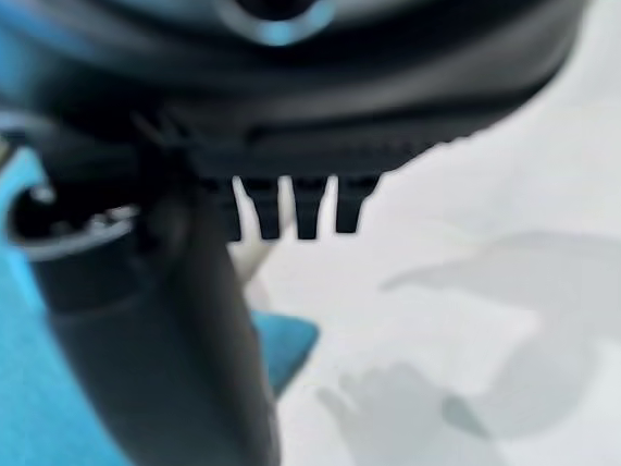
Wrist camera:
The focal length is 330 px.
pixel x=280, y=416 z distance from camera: 33.1 centimetres.
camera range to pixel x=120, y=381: 6.5 centimetres.
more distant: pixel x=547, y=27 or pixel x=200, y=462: Pixel x=200, y=462.
